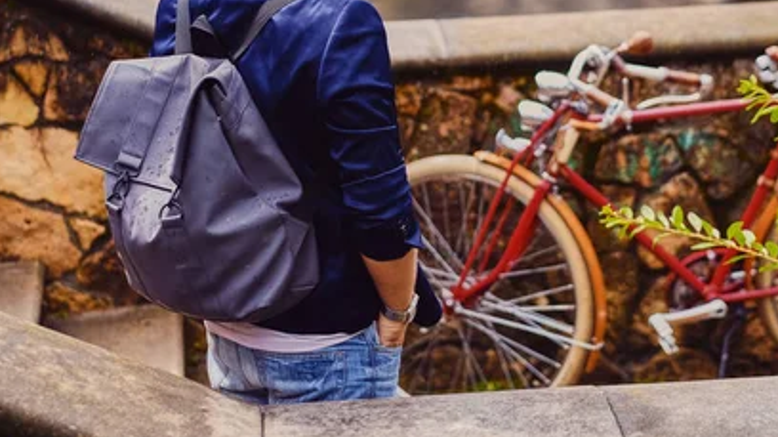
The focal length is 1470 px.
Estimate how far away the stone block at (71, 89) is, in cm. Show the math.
Endpoints: (78, 61), (78, 127)
True size ≈ 22.8 cm
Apparent size = 127 − 61 = 66 px
Depth = focal length × true size ÷ apparent size = 1470 × 22.8 ÷ 66 = 507.8 cm
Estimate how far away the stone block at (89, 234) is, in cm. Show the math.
Endpoints: (69, 227), (106, 228)
True size ≈ 12.6 cm
Apparent size = √((106 − 69)² + (228 − 227)²) = 37 px
Depth = focal length × true size ÷ apparent size = 1470 × 12.6 ÷ 37 = 500.6 cm
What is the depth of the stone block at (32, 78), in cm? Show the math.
Endpoints: (37, 59), (37, 96)
True size ≈ 12.6 cm
Apparent size = 96 − 59 = 37 px
Depth = focal length × true size ÷ apparent size = 1470 × 12.6 ÷ 37 = 500.6 cm
